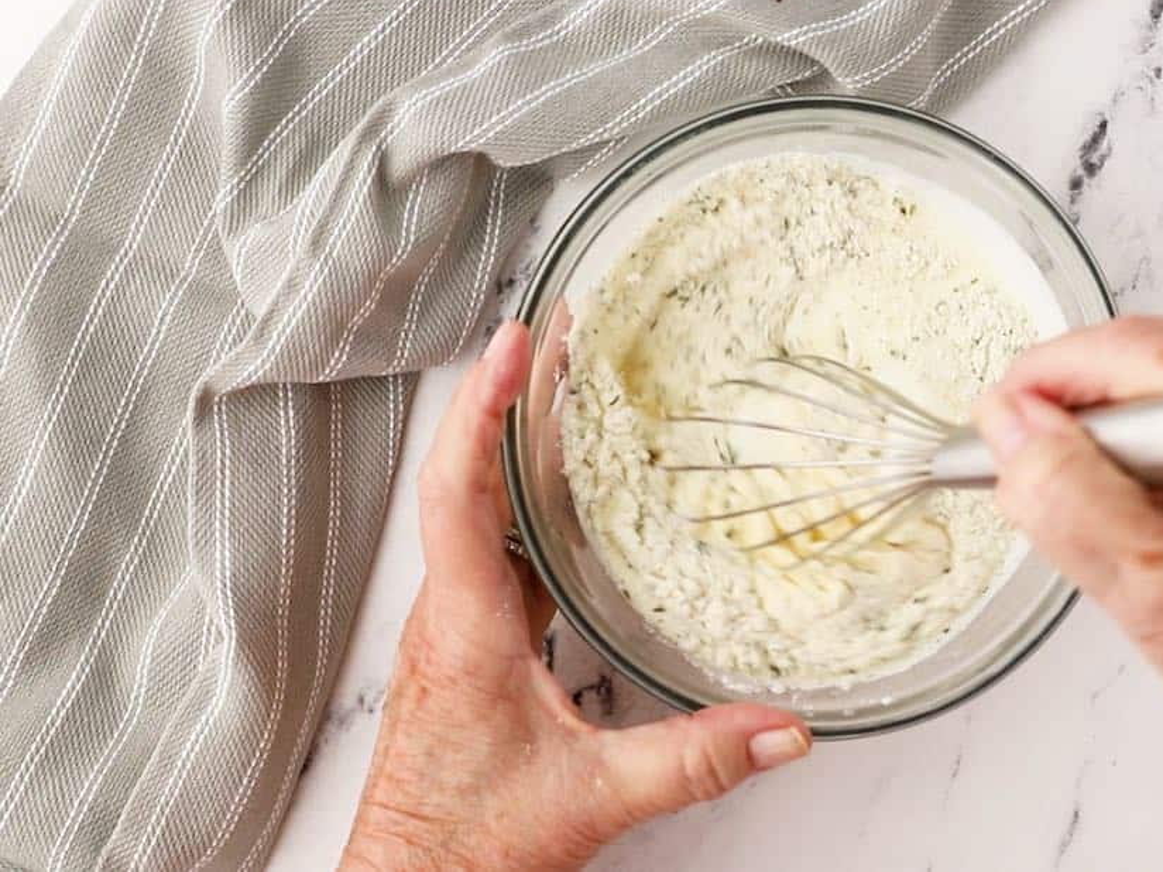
Prompt: How far does the spot at (748, 162) lie from the point of view of this shot? Tell me briefly.
Response: Around 32.3 inches.

Prompt: Find the distance between the glass bowl near (611, 239) and the camera. Answer in a sentence.
Response: It's about 31.9 inches away.

Prompt: Is the spot at (24, 332) more than 22 inches from where the picture was taken? Reply YES or NO.
Response: YES

Prompt: how far away is the bowl rim near (556, 257) from the camera in this shot
Answer in a sentence.
Response: The camera is 31.1 inches from the bowl rim near (556, 257).

Prompt: Camera distance of the spot at (414, 731)? Answer in a sentence.
Response: I'd say 30.8 inches.

Prompt: What is the Euclidean distance between the bowl rim near (556, 257) and the glass bowl near (611, 239)? Answer in a sentence.
Response: I get 1.1 inches.

Prompt: From this vantage point, how far off is the spot at (906, 298)? Answer in a sentence.
Response: The depth is 32.5 inches.

